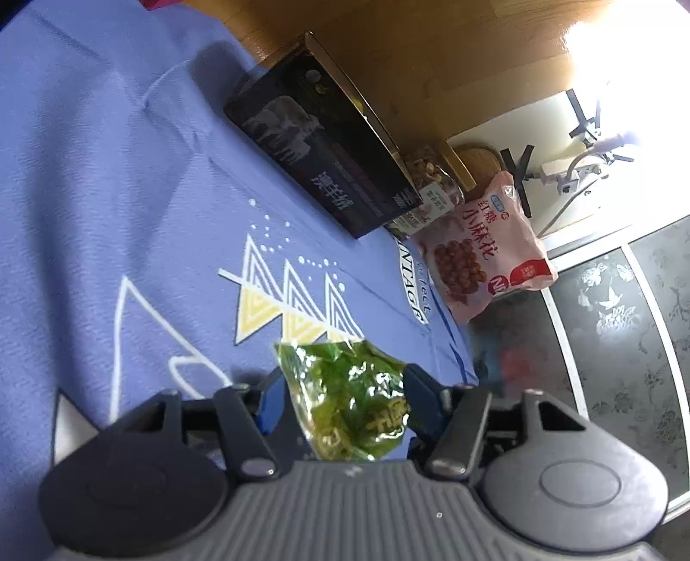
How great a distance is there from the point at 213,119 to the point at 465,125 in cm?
40.4

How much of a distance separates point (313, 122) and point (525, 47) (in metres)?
0.35

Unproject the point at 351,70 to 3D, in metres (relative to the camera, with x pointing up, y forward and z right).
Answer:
(0.295, 0.348, -0.002)

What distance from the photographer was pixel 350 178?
0.28 meters

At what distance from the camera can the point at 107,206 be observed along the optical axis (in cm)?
10.2

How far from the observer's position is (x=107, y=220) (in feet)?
0.33

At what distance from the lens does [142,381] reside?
0.320 ft

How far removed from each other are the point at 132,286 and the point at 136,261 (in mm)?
12

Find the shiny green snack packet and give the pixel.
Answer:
(349, 401)

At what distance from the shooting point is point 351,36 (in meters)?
0.30

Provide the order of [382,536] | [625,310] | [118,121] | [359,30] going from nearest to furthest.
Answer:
1. [382,536]
2. [118,121]
3. [359,30]
4. [625,310]

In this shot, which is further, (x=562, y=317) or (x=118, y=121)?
(x=562, y=317)

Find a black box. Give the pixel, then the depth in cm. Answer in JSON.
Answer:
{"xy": [319, 168], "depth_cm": 26.4}

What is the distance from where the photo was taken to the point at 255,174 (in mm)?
212

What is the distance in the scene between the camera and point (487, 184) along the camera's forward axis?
518 millimetres

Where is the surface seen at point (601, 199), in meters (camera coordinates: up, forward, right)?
(0.238, 0.593, 0.619)

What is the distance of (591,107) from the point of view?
38.2 cm

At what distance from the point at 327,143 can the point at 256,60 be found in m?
0.17

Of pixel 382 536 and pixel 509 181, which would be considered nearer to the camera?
pixel 382 536
